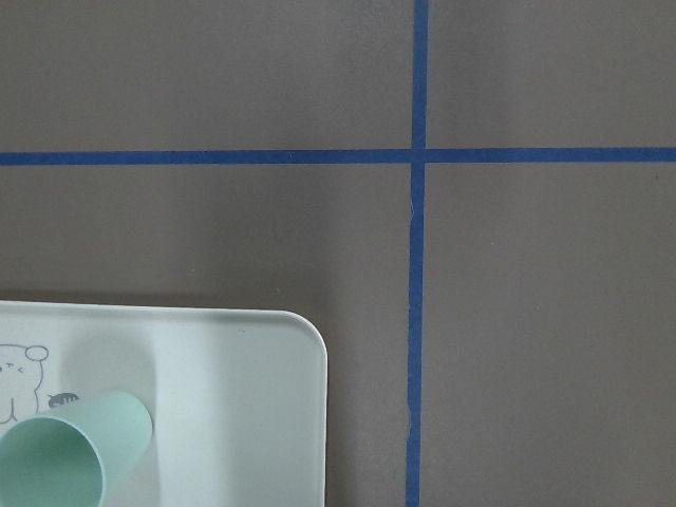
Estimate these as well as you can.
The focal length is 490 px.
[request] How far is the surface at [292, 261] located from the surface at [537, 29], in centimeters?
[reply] About 23.9 cm apart.
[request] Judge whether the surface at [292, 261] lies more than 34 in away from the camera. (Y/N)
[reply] N
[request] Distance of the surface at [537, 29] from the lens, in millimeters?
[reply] Somewhere near 340 mm.
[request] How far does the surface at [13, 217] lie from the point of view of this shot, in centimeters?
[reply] Estimated at 37.8 cm.
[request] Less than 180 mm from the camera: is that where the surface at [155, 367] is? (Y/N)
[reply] N
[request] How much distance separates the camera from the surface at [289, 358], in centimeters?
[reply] Roughly 35.9 cm from the viewpoint.
